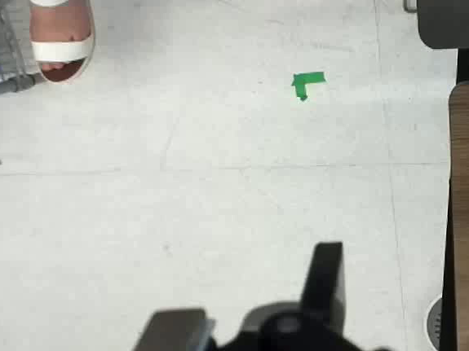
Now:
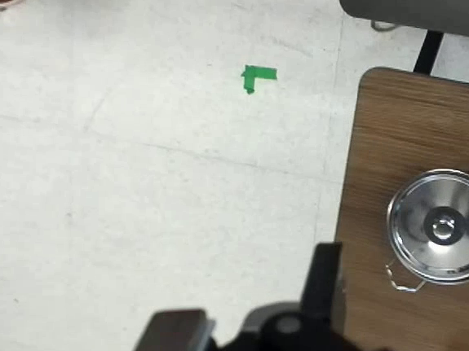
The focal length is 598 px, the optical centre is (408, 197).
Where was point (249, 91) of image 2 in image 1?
[303, 98]
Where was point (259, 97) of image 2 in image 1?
[313, 101]
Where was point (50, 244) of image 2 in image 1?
[156, 277]
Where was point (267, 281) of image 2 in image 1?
[360, 269]
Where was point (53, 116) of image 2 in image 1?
[130, 163]
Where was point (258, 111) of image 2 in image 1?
[315, 115]
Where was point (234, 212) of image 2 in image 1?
[314, 211]
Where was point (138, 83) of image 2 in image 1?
[198, 114]
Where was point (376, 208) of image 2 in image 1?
out of view
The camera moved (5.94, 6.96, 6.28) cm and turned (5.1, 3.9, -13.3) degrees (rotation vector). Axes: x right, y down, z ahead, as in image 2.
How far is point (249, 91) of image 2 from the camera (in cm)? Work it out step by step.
Same point in image 1: (303, 98)
Lens distortion: small
Without the rotation = (303, 98) rotated by (-5.1, -3.9, 13.3) degrees = (282, 125)
Parallax in y = 125 - 91 = 34 px
Pixels from centre = 125 - 197 = -72 px
Depth = (focal length * move down - pixels from centre * move ahead) / parallax = (598 * 6.96 - (-72) * 6.28) / 34 = (4162.08 - (-452.16)) / 34 = 4614.24 / 34 = 135.7 cm
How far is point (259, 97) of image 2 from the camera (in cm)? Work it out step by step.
Same point in image 1: (313, 101)
Lens distortion: small
Without the rotation = (313, 101) rotated by (-5.1, -3.9, 13.3) degrees = (291, 130)
Parallax in y = 130 - 97 = 33 px
Pixels from centre = 130 - 197 = -67 px
Depth = (focal length * move down - pixels from centre * move ahead) / parallax = (598 * 6.96 - (-67) * 6.28) / 33 = (4162.08 - (-420.76)) / 33 = 4582.84 / 33 = 138.9 cm
